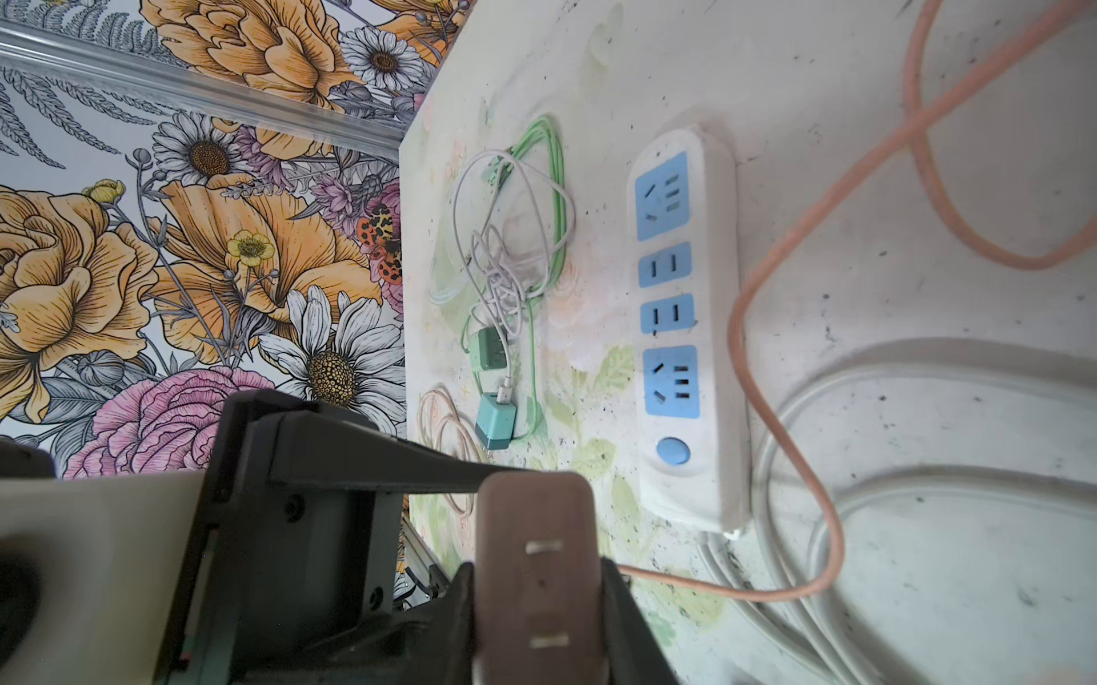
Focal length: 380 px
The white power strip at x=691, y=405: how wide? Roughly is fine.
~0.05 m.
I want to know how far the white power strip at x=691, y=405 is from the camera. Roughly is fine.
~0.19 m.
